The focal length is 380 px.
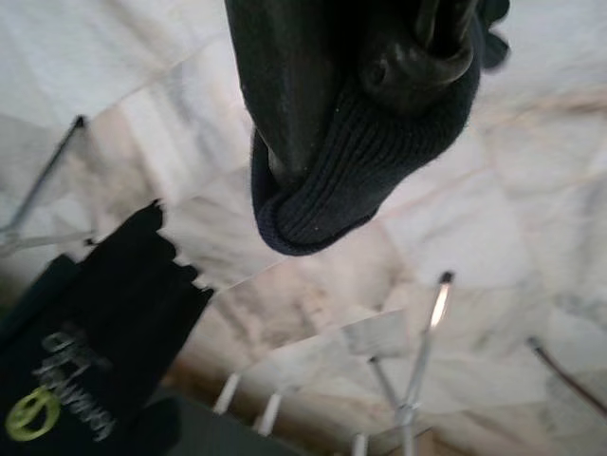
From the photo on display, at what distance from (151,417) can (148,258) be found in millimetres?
338

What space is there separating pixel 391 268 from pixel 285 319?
42.1cm

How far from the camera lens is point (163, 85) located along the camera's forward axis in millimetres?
891

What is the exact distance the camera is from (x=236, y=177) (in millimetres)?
983

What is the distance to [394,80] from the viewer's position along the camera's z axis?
7.3 cm

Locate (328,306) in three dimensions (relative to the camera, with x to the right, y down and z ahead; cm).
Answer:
(7.5, 21.4, 116.2)

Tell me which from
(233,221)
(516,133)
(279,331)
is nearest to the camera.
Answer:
(516,133)

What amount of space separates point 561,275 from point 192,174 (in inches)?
37.95

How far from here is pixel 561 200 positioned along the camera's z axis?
820mm

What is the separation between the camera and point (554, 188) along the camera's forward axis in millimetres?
810

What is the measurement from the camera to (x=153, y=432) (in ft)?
2.538

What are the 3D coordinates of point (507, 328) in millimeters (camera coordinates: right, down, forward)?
(554, 250, 1027)

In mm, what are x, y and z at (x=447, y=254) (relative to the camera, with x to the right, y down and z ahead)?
(357, 45, 947)

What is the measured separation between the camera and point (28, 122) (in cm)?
106.1

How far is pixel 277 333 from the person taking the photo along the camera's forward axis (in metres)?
1.309

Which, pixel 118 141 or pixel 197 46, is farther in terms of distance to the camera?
pixel 118 141

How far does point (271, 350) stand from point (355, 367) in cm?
30.2

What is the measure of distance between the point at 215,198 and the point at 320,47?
3.283ft

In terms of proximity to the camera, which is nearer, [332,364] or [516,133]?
[516,133]

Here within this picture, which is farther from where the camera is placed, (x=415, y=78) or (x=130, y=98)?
(x=130, y=98)

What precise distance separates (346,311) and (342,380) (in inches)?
14.21

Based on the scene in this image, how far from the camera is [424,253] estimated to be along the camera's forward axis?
3.156ft

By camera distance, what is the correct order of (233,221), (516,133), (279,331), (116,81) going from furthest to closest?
1. (279,331)
2. (233,221)
3. (116,81)
4. (516,133)
